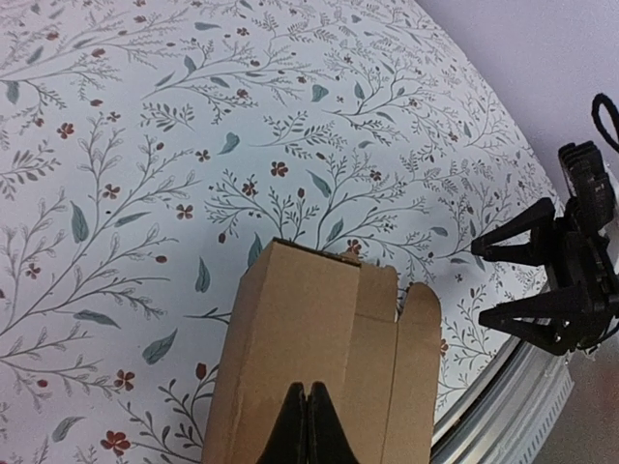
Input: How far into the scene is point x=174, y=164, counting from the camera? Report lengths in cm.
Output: about 25.5 centimeters
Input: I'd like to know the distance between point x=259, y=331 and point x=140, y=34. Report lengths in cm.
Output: about 34.2 centimeters
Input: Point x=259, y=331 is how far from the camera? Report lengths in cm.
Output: about 14.3 centimeters
